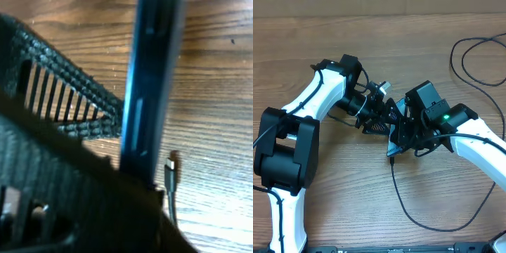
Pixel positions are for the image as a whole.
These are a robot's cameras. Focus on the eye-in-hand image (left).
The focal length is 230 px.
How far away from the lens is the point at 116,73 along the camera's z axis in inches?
7.37

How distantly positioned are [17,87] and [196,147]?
128mm

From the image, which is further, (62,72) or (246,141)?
(246,141)

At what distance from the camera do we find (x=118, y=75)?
187mm

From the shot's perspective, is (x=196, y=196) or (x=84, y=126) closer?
(x=84, y=126)

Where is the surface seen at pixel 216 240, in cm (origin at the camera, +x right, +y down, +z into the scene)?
(7.4, 9.4, 18.8)

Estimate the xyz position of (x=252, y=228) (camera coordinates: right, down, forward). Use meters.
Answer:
(0.094, 0.076, 0.170)

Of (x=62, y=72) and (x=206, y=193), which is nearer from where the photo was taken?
(x=62, y=72)

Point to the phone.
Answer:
[150, 84]

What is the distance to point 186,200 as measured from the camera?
190mm

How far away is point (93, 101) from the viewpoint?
0.113 meters

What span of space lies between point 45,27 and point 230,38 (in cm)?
15.9

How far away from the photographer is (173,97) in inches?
6.71

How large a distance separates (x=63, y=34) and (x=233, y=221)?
0.687 feet

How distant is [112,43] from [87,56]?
1.06 inches

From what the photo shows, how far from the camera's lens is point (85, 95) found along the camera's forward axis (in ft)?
0.369

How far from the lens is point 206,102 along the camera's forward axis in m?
0.161

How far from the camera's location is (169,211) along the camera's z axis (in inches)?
7.84
